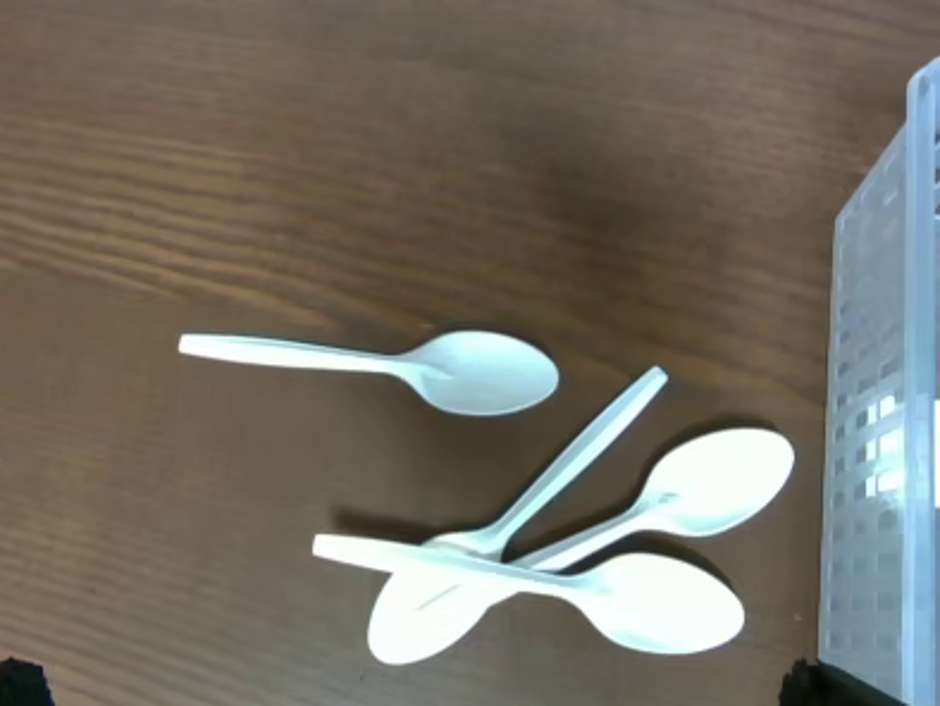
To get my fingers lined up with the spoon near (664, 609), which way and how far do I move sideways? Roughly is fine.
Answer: right by 10 cm
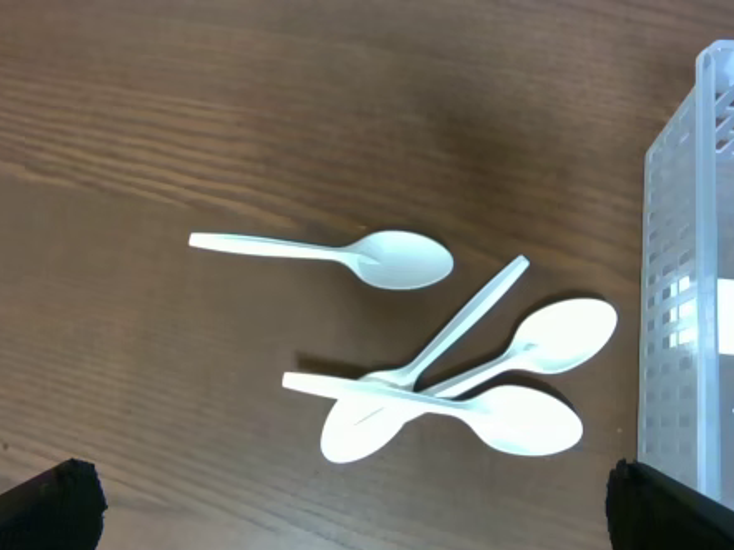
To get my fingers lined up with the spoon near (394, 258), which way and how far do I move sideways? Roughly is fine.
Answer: right by 3 cm
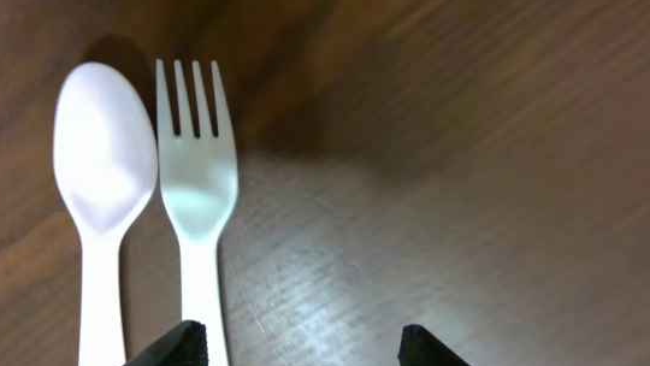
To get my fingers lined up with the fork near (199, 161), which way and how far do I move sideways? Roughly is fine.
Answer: left by 3 cm
